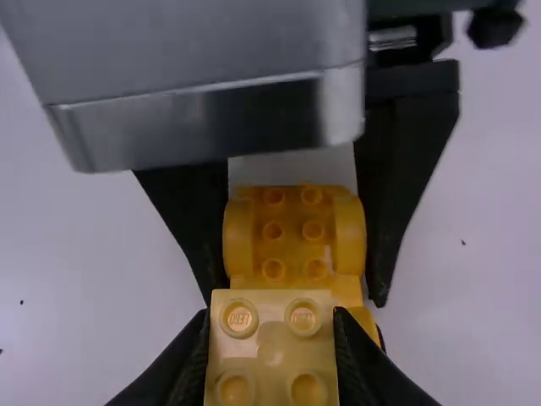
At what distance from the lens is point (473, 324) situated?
0.138 metres

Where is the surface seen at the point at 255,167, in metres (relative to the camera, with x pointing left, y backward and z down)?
(0.009, -0.179, -0.022)

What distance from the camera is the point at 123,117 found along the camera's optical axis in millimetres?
61

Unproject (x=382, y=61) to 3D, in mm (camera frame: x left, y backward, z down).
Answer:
(-33, -97, -43)

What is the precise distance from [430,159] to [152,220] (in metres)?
0.129

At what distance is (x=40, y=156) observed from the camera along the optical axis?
18.9 centimetres

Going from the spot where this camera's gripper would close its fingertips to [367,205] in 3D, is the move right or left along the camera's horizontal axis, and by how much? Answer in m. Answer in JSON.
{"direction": "right", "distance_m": 0.035}

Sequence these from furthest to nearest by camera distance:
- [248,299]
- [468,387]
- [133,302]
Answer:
[133,302], [468,387], [248,299]

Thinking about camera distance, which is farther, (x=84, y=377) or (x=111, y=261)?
(x=111, y=261)

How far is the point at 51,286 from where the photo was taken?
6.03 inches

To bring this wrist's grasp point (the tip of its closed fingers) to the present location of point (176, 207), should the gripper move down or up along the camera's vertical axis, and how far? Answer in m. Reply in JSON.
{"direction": "up", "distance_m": 0.035}

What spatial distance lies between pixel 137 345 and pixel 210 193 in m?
0.076

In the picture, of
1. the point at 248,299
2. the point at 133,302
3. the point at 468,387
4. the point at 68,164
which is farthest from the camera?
the point at 68,164

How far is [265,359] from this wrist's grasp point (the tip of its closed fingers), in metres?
0.013

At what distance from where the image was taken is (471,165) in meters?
0.174

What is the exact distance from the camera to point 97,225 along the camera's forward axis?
16.7 cm

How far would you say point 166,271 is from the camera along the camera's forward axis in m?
0.154

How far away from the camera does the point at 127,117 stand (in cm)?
6.1

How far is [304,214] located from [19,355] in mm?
135

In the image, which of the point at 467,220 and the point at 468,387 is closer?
the point at 468,387

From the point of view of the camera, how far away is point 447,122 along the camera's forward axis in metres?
0.094

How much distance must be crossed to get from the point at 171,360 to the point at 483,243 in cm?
15.0

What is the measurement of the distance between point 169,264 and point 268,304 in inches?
3.25

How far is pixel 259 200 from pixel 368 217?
43 millimetres

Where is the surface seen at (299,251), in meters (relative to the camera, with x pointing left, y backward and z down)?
(-0.011, -0.127, 0.017)

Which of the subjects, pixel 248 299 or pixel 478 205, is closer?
pixel 248 299

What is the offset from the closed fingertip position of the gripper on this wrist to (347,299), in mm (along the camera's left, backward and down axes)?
(-27, -24, -2)
